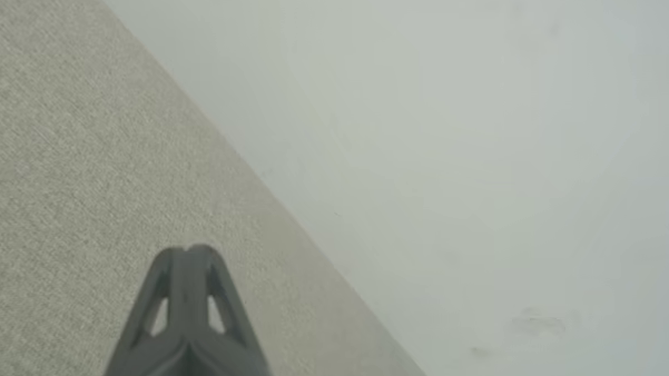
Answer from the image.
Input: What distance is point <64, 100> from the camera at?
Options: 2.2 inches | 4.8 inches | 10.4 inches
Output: 10.4 inches
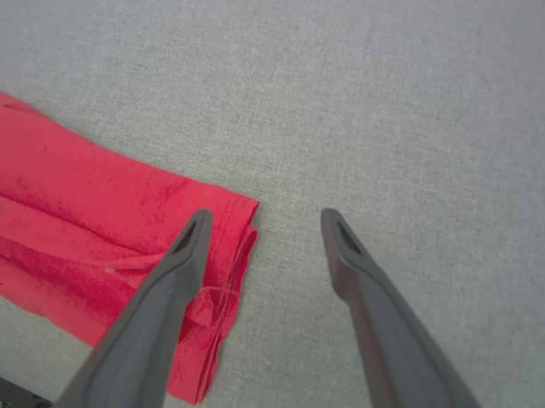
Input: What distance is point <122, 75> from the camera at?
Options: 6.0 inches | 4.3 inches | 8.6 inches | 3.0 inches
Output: 8.6 inches
